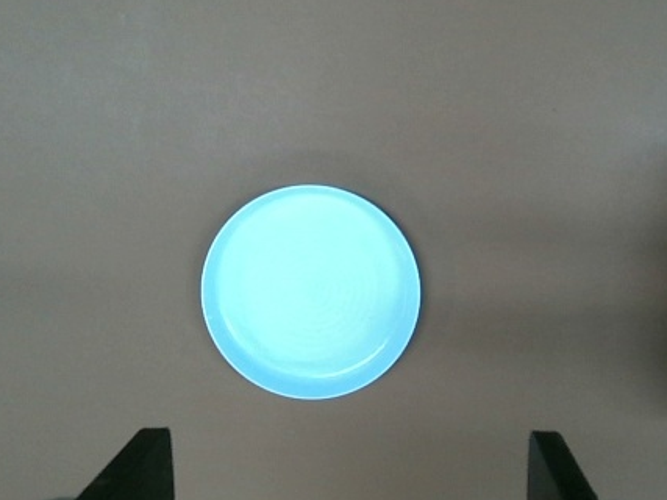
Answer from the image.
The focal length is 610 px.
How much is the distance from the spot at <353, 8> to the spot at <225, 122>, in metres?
0.14 metres.
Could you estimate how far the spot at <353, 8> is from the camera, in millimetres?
500 millimetres.
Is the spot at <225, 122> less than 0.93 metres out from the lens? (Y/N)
Y.
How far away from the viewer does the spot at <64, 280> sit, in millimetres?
551 millimetres.
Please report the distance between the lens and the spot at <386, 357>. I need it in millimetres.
526 millimetres.
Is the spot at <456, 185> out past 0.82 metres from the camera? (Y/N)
N.
